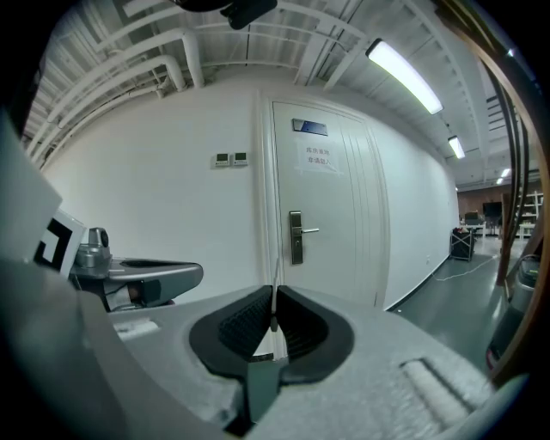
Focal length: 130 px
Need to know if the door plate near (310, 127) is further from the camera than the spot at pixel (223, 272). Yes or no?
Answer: yes
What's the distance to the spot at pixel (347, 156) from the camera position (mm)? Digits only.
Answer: 836
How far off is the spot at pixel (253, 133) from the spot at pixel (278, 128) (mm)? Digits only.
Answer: 171
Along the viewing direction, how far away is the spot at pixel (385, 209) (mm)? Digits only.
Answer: 877
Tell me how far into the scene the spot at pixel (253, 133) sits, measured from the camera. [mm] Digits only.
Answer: 716
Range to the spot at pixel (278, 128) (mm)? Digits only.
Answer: 748
